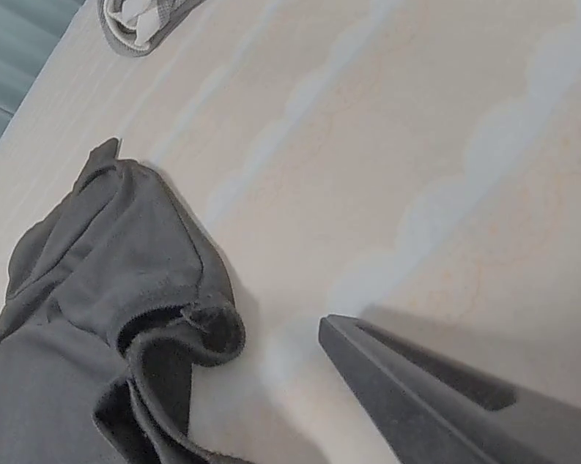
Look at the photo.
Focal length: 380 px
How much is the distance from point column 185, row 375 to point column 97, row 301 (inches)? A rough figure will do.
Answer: Approximately 3 inches
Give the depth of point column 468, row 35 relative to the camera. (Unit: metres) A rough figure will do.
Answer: Approximately 0.12 metres
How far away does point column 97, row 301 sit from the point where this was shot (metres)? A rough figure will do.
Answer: Approximately 0.19 metres
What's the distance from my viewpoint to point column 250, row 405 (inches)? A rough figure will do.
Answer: Approximately 5 inches
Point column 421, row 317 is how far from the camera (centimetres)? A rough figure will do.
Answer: Approximately 11 centimetres
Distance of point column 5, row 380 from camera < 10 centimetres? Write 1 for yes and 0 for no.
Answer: 0
